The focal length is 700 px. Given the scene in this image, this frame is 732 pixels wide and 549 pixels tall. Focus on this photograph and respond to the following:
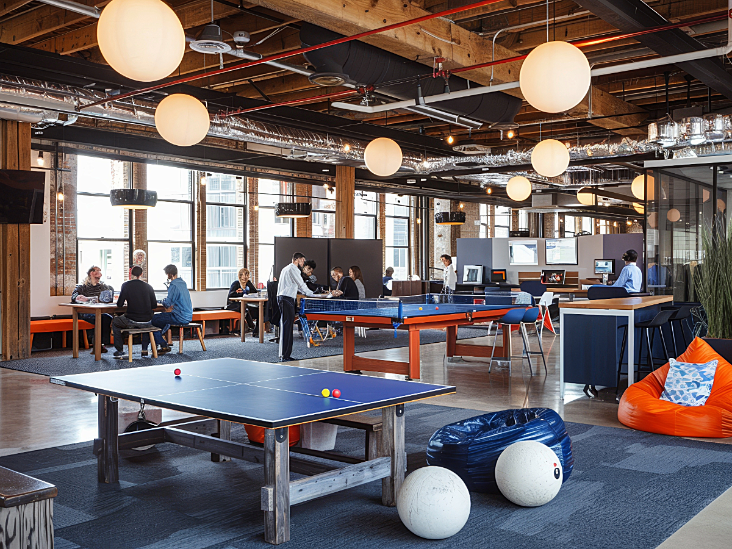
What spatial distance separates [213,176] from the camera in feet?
53.1

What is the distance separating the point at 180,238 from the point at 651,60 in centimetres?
1146

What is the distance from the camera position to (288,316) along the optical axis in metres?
10.1

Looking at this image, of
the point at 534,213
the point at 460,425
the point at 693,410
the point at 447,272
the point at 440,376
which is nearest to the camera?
the point at 460,425

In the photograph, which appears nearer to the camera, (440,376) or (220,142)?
(440,376)

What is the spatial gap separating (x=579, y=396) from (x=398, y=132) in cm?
643

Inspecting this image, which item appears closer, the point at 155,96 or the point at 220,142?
the point at 155,96

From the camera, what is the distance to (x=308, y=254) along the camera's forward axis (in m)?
14.6

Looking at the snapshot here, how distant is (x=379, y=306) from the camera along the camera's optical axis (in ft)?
32.0

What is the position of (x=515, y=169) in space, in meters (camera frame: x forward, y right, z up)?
(13.48, 2.89, 2.03)

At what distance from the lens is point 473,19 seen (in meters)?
7.39

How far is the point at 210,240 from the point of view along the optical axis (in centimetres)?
1612

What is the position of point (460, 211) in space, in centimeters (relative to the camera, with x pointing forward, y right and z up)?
(2027, 275, 182)

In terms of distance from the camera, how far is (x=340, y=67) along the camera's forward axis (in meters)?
6.35

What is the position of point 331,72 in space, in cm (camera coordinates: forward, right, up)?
(627, -31, 181)

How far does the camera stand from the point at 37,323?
37.8ft

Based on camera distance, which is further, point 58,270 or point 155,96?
point 58,270

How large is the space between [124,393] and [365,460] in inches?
56.4

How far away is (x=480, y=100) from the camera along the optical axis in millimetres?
8359

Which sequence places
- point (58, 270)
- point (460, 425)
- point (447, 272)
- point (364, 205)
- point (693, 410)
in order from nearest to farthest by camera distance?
point (460, 425)
point (693, 410)
point (58, 270)
point (447, 272)
point (364, 205)

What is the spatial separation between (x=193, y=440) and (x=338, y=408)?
4.84 feet

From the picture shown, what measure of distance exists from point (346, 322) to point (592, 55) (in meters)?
4.29

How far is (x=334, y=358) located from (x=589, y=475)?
6.10 meters
